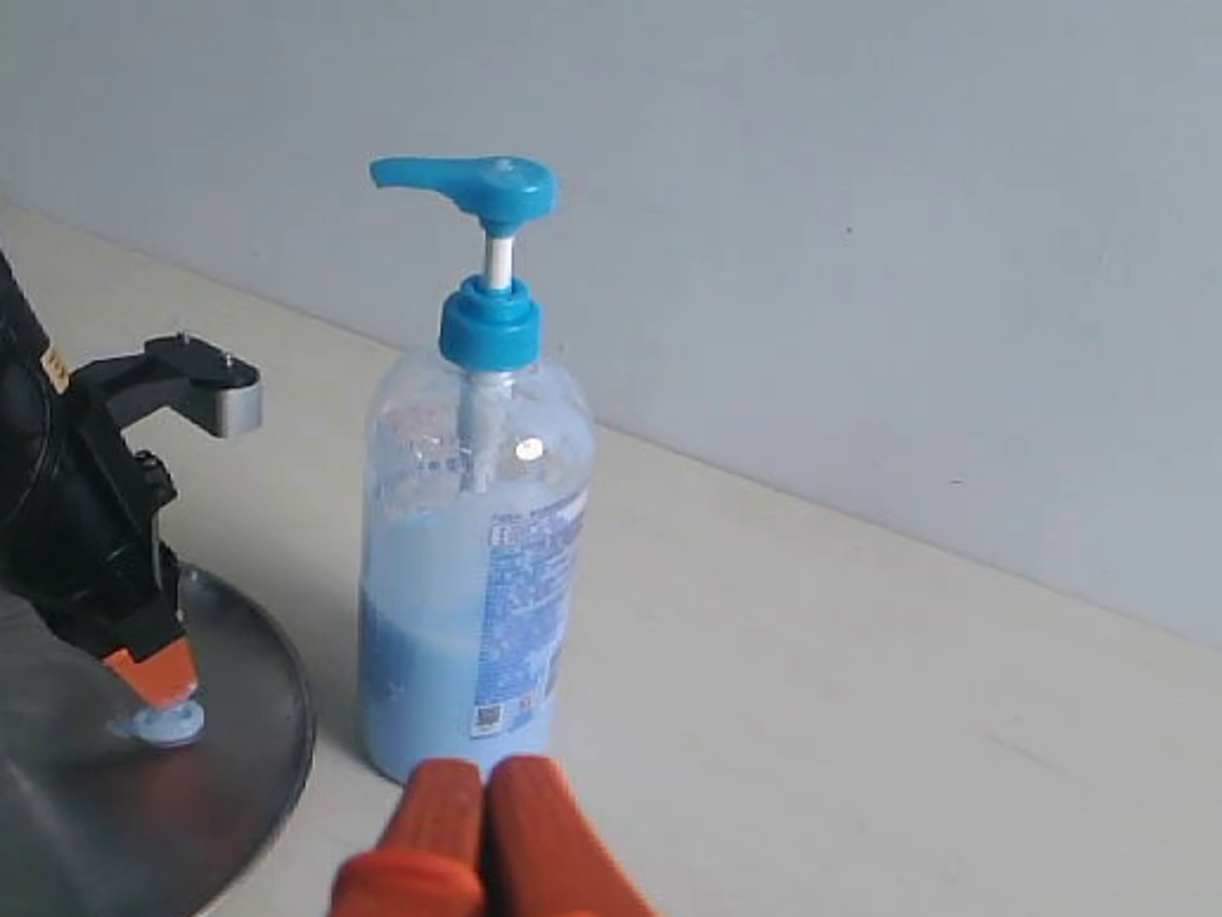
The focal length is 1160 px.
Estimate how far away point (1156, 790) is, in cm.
53.3
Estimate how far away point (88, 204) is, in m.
0.909
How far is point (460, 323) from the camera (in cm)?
40.4
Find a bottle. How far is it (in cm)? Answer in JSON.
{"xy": [481, 427], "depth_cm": 40.9}
